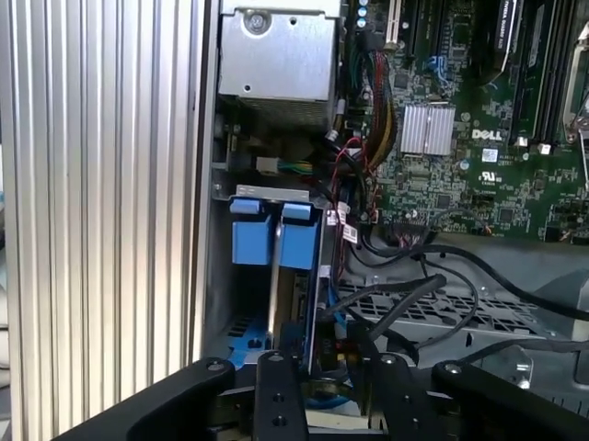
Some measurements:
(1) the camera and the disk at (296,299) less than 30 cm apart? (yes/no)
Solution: Yes.
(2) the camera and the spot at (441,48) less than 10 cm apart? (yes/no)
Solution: No.
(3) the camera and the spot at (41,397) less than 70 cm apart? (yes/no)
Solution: Yes.
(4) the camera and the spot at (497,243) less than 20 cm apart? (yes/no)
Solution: No.
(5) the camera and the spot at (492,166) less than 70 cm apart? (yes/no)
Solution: Yes.
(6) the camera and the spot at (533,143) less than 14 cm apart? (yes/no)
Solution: No.
